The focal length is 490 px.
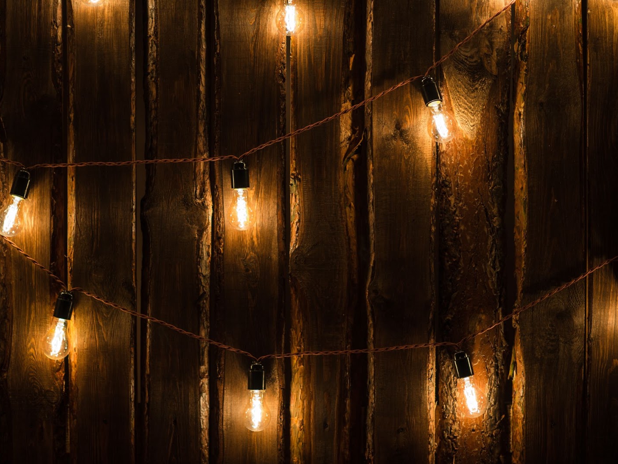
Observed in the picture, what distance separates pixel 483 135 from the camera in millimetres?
2263

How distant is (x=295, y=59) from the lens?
2.25 metres

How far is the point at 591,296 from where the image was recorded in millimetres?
2296

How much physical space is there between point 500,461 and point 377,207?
132 centimetres

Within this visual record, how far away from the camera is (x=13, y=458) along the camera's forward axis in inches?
89.8

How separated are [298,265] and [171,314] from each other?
63 cm

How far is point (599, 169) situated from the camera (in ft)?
7.49

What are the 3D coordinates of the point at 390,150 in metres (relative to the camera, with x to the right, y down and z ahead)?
(0.37, -0.37, 2.24)

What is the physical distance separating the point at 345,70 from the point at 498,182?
2.86ft

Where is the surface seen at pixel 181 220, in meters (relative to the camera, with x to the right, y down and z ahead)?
(-0.59, -0.05, 2.24)

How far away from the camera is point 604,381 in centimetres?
231

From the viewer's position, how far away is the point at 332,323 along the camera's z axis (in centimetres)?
227

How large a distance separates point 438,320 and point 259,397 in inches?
35.4

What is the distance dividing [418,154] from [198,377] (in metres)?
1.44

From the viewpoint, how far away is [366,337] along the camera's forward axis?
230 centimetres

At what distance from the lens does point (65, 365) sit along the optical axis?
2304mm

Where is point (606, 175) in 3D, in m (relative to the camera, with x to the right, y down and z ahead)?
(1.38, -0.26, 2.28)

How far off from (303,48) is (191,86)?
54cm
